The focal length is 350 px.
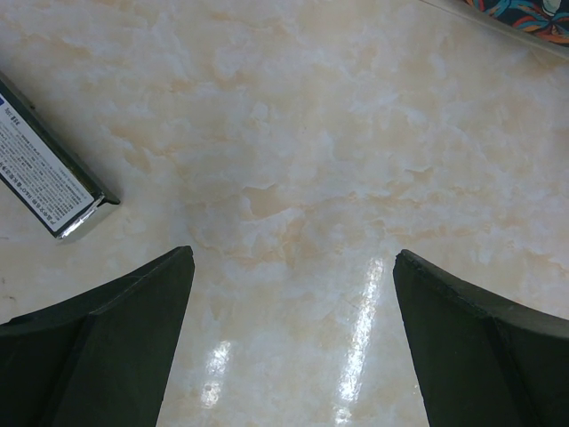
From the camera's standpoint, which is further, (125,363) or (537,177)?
(537,177)

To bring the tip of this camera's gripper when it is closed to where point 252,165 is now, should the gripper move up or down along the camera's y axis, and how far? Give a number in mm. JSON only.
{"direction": "up", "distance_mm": 62}

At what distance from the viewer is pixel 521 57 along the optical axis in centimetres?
34.4

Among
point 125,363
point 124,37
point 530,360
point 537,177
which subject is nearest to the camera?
point 530,360

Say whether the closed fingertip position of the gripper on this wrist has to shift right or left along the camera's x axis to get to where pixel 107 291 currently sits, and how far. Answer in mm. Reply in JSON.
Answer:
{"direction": "left", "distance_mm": 52}

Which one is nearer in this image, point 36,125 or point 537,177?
point 36,125

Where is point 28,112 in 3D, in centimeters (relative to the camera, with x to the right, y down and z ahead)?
(-18.5, -7.2, 24.3)

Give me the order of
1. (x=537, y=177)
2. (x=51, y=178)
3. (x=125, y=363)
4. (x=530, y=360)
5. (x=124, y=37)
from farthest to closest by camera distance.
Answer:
(x=537, y=177) → (x=124, y=37) → (x=51, y=178) → (x=125, y=363) → (x=530, y=360)

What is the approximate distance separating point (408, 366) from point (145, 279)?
0.939 ft

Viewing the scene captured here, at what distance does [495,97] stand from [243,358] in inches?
13.48

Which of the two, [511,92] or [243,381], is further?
[511,92]

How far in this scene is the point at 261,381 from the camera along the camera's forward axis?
29.8 cm

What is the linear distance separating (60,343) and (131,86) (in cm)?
27.8

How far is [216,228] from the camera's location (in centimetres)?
29.8

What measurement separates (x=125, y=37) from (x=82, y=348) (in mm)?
300

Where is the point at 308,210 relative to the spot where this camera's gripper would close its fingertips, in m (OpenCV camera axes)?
(0.017, -0.022, 0.160)

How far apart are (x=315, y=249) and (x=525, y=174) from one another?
0.735 feet

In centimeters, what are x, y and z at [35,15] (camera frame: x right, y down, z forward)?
(-21.0, -16.4, 28.5)

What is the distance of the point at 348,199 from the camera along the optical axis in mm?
314

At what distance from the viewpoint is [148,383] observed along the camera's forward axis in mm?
106

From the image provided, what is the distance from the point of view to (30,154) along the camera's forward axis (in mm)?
241

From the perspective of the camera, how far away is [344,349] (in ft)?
1.012

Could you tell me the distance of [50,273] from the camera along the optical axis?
10.97 inches

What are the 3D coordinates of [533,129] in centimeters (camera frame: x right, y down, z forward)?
(24.4, -8.4, 34.2)

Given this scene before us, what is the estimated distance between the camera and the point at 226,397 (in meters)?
0.294

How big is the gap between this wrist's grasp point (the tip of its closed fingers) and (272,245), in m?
0.155

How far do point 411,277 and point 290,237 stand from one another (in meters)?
0.185
